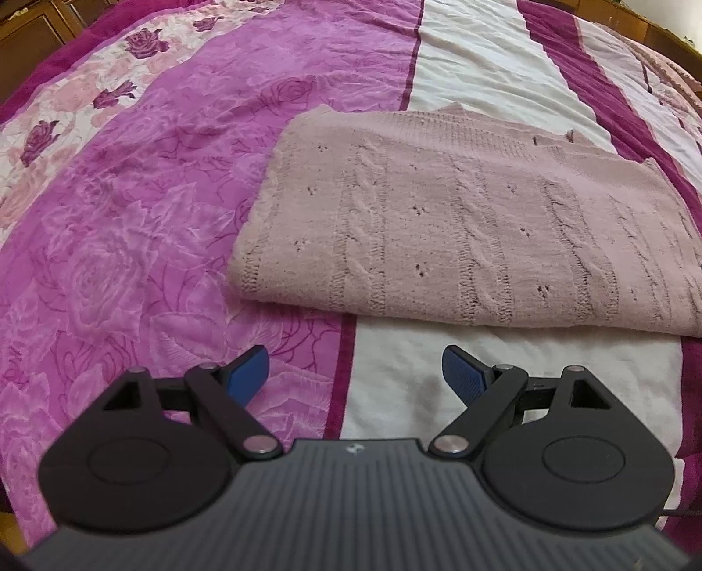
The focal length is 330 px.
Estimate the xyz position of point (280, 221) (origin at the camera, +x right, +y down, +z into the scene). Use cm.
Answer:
(-4.9, -3.1, 20.8)

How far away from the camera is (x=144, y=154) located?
0.289 m

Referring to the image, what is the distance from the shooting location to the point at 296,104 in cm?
34.3

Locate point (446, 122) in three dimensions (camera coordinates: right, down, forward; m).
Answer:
(0.095, -0.155, 0.309)

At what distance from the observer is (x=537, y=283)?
0.180 metres

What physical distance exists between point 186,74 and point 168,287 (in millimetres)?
434

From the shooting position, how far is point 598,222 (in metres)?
0.215

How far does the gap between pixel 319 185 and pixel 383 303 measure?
4.15 inches

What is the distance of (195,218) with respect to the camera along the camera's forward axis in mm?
232

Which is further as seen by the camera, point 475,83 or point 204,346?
point 475,83

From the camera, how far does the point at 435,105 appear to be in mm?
338

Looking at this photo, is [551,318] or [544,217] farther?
[544,217]

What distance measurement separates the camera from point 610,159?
0.293 m

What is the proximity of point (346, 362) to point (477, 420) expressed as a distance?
119 millimetres

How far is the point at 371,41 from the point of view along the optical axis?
48.3cm

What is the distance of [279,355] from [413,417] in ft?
0.272

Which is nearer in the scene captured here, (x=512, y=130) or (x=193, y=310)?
(x=193, y=310)

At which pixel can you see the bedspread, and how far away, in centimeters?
[132, 198], 25.1 centimeters

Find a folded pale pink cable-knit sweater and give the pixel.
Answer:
(461, 220)
